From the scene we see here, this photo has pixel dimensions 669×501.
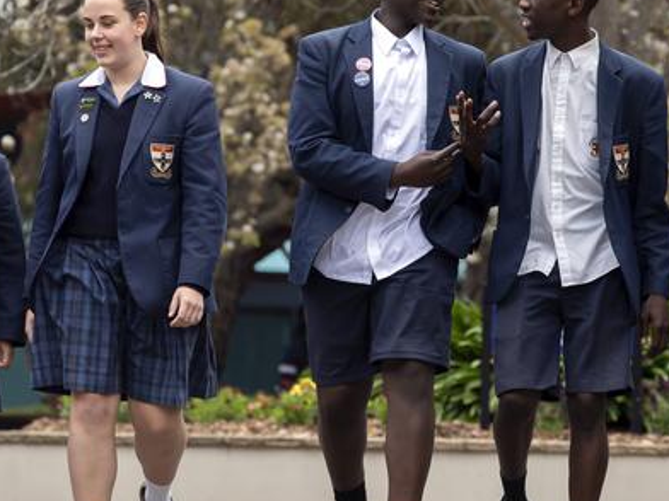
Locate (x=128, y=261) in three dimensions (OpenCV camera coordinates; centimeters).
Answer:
(-68, 4, 1402)

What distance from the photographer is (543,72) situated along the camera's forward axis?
13745mm

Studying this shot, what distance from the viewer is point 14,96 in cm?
3349

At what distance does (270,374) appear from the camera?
2901 inches

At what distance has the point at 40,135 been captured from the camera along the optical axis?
41.7 m

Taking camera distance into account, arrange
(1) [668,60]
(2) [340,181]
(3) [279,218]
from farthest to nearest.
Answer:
(3) [279,218], (1) [668,60], (2) [340,181]

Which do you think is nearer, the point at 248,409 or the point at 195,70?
the point at 248,409

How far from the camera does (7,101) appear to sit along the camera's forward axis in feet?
110

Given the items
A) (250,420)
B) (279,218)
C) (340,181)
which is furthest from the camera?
(279,218)

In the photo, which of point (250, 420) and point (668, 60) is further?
point (668, 60)

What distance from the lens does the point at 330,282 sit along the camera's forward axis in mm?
13715

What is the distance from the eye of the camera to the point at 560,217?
1346cm

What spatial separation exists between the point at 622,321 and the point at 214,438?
302 inches

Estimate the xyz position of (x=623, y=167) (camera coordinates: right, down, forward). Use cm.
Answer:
(93, -27, 1355)

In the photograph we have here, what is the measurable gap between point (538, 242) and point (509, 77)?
2.04 ft

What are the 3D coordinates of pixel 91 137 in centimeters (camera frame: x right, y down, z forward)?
(-82, -38, 1425)

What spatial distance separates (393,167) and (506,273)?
568 millimetres

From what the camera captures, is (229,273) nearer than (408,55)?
No

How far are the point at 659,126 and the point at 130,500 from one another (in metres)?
7.66

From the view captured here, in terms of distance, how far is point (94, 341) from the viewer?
45.9 feet

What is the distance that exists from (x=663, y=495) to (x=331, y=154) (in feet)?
24.3

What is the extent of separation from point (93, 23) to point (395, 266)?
1.61 metres

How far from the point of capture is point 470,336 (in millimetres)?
23965
